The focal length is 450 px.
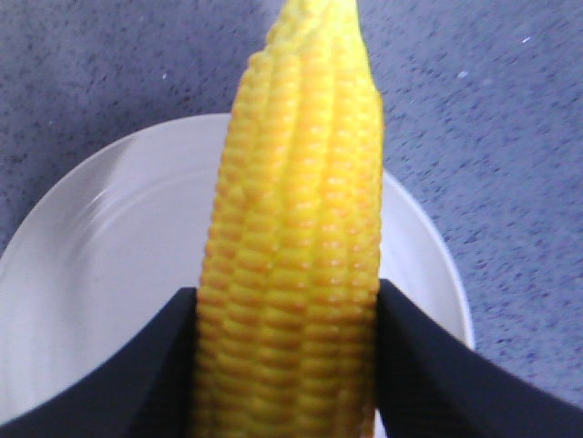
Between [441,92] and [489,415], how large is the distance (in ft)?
0.659

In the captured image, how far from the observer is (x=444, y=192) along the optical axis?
0.743 feet

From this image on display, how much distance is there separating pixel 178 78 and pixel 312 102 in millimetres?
141

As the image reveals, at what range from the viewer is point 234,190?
9.7 cm

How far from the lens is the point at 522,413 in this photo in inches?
2.47

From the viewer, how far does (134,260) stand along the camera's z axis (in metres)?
0.198

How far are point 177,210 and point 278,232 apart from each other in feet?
0.395

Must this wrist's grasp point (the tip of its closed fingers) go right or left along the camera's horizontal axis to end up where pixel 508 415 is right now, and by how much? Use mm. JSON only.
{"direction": "right", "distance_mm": 30}

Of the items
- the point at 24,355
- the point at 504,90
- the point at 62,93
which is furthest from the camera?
the point at 504,90

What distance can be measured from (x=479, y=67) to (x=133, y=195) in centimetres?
18.7

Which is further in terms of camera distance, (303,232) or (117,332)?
(117,332)

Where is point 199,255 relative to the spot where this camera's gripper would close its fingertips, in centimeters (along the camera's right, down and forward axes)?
(-3.8, -0.5, 8.1)

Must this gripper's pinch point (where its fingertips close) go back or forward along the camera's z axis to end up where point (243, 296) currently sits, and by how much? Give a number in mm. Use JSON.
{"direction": "back", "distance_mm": 31}

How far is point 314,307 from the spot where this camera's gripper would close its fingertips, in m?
0.034

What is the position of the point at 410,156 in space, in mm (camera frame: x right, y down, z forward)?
(64, -22, 228)

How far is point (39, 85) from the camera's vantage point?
0.213m

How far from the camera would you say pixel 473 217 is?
0.741 feet

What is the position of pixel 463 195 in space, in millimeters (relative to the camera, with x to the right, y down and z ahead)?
(90, -3, 227)

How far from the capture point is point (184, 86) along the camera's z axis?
22.0 cm

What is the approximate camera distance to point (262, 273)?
0.090 m

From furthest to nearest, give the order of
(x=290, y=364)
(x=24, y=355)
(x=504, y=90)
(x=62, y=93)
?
(x=504, y=90) > (x=62, y=93) > (x=24, y=355) > (x=290, y=364)

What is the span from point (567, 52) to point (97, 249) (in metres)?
0.262

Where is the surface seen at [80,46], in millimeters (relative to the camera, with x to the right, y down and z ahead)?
(-98, -74, 218)

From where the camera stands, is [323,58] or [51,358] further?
[51,358]

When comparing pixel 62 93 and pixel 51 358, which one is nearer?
pixel 51 358

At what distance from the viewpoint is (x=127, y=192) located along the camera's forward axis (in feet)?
0.636

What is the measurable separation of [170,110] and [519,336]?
0.656 feet
